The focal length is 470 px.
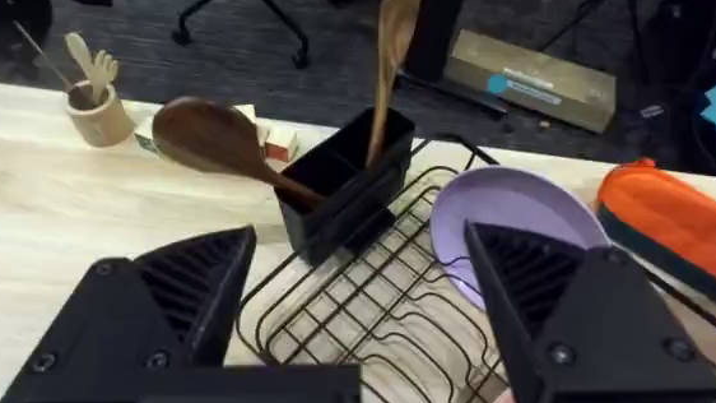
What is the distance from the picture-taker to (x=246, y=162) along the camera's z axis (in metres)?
0.370

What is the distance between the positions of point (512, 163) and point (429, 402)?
332 mm

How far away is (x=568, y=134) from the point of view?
78.42 inches

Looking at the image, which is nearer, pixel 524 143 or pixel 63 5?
pixel 524 143

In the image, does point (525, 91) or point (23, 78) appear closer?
point (23, 78)

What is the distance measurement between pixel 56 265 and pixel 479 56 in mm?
1864

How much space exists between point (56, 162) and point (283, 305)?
13.13 inches

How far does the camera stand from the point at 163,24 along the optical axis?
2118 millimetres

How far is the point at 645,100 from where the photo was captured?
2157 millimetres

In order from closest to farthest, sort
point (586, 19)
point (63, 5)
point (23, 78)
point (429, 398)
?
point (429, 398)
point (23, 78)
point (63, 5)
point (586, 19)

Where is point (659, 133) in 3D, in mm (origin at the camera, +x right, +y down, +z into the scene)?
(1316, -299, 2041)

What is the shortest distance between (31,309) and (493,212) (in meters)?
0.469

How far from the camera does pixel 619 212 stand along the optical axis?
1.786ft

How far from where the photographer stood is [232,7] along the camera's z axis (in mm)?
2228

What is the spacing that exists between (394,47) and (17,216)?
45.3cm

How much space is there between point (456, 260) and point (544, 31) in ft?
7.416

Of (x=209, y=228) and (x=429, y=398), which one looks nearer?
(x=429, y=398)

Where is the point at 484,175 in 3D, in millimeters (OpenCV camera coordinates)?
(118, -24, 434)

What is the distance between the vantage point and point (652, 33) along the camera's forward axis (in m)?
2.372

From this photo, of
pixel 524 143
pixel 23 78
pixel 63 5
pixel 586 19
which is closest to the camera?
pixel 23 78

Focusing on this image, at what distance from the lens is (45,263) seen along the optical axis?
0.490 m

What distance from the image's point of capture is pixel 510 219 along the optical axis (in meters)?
0.451

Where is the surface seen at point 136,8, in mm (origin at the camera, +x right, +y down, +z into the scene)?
(-1044, -914, 2166)
